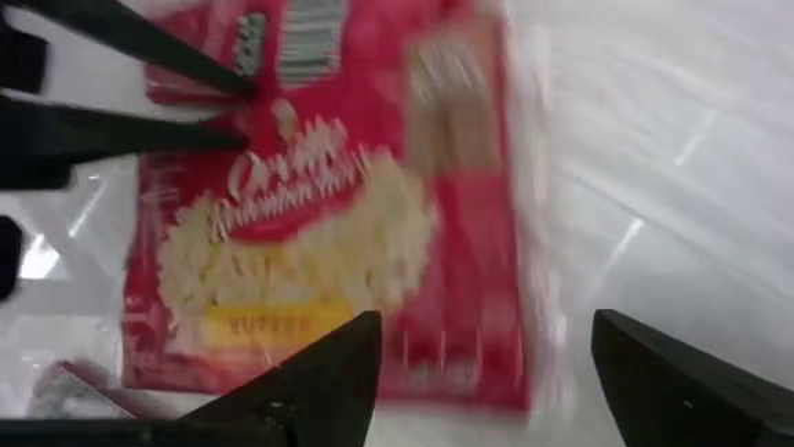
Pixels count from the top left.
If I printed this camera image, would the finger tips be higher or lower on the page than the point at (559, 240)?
lower

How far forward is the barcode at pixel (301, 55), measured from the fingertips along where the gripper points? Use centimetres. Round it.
7

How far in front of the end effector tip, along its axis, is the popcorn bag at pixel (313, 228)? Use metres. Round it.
0.04

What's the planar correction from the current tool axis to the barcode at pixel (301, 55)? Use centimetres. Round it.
6 to the left, 6 up

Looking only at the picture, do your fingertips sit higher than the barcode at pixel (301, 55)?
no

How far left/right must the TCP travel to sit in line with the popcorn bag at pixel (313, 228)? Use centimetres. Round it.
5 to the left

